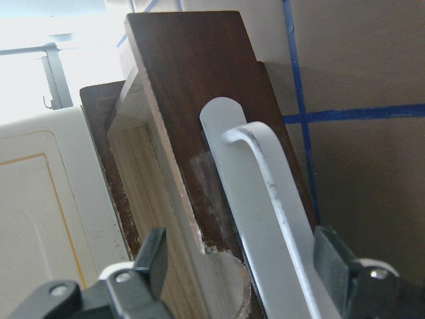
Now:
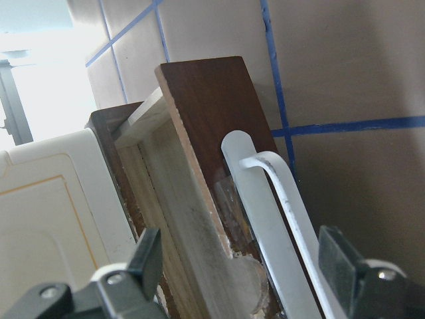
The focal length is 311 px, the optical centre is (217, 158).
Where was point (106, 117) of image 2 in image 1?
[96, 94]
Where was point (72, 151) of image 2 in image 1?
[57, 129]
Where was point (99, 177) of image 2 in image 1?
[85, 158]
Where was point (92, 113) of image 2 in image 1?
[81, 89]
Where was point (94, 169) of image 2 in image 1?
[80, 148]
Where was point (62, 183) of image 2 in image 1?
[44, 162]
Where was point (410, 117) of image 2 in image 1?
out of view
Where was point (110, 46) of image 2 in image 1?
hidden
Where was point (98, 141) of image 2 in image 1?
[86, 120]
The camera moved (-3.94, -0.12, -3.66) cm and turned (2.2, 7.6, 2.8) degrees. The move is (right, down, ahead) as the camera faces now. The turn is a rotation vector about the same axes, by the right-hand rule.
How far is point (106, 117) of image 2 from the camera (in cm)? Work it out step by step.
In image 1: (96, 94)
Lens distortion: small
Without the rotation = (96, 94) rotated by (-2.2, -7.6, -2.8) degrees = (44, 110)
Disparity in x = 44 - 106 = -62 px
Pixels from centre = 44 - 217 = -173 px
Depth = (focal length · move right - pixels from centre · move ahead) / disparity = (311 · (-3.94) - (-173) · (-3.66)) / (-62) = (-1225.34 - 633.18) / (-62) = -1858.52 / (-62) = 30.0 cm
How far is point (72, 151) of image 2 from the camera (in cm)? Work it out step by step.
In image 1: (57, 129)
Lens distortion: small
Without the rotation = (57, 129) rotated by (-2.2, -7.6, -2.8) degrees = (0, 149)
Disparity in x = 0 - 72 = -72 px
Pixels from centre = 0 - 217 = -217 px
Depth = (focal length · move right - pixels from centre · move ahead) / disparity = (311 · (-3.94) - (-217) · (-3.66)) / (-72) = (-1225.34 - 794.22) / (-72) = -2019.56 / (-72) = 28.0 cm
